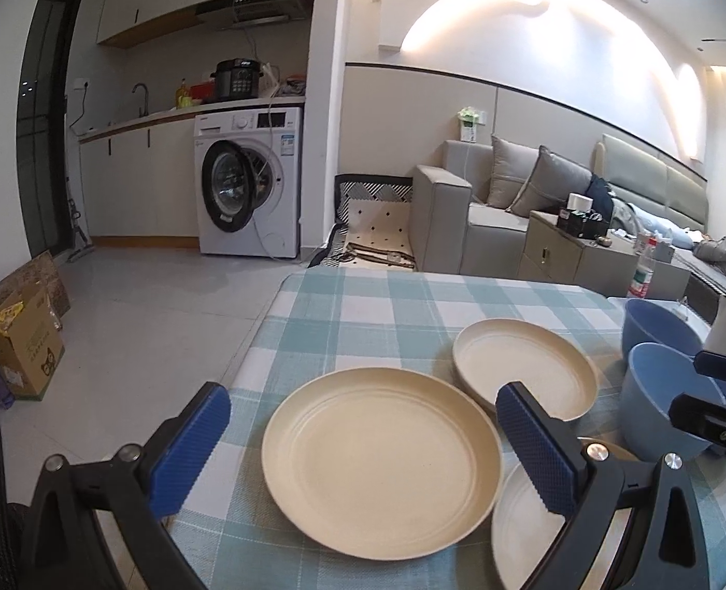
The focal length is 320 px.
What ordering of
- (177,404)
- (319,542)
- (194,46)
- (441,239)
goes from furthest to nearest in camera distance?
(194,46), (441,239), (177,404), (319,542)

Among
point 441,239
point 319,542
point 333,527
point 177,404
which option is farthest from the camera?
point 441,239

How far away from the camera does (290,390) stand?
0.318 metres

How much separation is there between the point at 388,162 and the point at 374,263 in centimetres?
74.4

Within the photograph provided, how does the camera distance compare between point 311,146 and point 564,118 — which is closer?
point 311,146

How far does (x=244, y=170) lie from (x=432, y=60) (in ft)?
4.790

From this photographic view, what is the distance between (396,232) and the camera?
7.194ft

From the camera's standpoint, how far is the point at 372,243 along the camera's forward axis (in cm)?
206.8

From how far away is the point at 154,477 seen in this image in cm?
5.5

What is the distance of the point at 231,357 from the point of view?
1.027 m

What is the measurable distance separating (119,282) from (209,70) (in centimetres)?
160.2

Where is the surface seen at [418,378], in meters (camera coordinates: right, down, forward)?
(0.056, 0.084, 0.311)

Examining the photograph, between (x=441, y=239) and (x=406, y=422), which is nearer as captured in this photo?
(x=406, y=422)

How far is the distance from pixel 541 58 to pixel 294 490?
2.641 metres

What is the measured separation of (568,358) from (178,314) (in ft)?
4.523

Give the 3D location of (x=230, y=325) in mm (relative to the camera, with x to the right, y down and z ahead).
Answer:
(-529, 122, 1195)

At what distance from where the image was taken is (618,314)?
0.507 metres

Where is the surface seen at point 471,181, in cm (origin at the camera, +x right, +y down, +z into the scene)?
(69.5, -72.9, 186.8)

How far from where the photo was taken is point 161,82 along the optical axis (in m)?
1.676

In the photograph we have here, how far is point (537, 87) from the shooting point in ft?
5.421

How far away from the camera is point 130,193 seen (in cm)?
165.4

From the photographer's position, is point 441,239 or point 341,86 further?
point 341,86

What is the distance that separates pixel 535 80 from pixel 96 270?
3236mm
